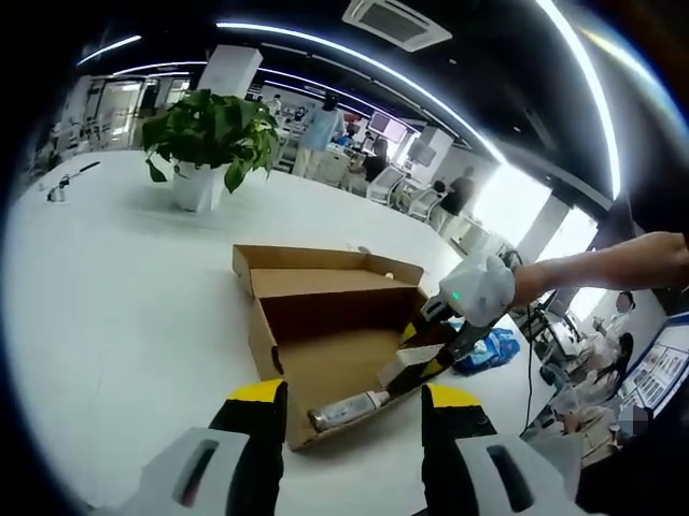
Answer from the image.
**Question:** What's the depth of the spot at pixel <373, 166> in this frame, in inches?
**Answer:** 102.1 inches.

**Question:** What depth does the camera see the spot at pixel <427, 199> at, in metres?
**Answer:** 2.904 metres.

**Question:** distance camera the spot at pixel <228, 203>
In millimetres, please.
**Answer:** 512 millimetres.

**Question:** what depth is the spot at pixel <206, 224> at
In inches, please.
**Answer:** 16.1 inches.

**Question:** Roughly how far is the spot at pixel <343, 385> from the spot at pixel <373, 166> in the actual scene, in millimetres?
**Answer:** 2788 millimetres.

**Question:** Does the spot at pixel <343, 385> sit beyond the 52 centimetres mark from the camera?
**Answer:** No.

